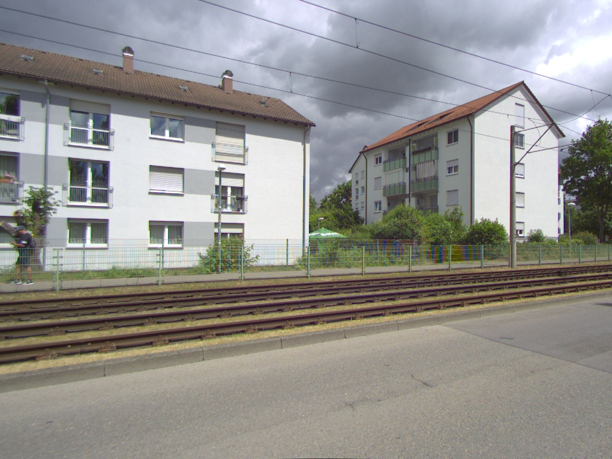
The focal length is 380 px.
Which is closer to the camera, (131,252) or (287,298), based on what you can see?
(287,298)

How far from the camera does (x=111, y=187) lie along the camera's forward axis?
1926 cm

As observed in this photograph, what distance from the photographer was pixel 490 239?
940 inches

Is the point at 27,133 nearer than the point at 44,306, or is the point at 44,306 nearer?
the point at 44,306

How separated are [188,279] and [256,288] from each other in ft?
7.50

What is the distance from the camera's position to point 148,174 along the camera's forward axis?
66.1 ft

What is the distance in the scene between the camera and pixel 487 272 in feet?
53.9

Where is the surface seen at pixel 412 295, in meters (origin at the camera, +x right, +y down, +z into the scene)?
(2.87, 1.71, 9.99)

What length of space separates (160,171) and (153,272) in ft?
26.8

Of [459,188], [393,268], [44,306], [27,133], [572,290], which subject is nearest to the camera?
[44,306]

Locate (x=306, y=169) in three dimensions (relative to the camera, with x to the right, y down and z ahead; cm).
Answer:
(9, -366, 2405)

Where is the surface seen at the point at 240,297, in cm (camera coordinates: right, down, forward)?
(-165, 165, 960)

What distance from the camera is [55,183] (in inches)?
720

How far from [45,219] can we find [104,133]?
6.07 metres

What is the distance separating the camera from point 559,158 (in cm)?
4461

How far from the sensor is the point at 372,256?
19007 mm

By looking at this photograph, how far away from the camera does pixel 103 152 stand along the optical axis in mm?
19134

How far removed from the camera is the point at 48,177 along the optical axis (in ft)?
59.6

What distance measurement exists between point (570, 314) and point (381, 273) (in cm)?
832

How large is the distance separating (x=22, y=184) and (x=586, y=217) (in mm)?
58968

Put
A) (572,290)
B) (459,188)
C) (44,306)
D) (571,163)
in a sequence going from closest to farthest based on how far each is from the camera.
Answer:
(44,306), (572,290), (459,188), (571,163)

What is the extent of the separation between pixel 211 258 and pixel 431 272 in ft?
28.6

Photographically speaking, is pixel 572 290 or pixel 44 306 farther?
pixel 572 290
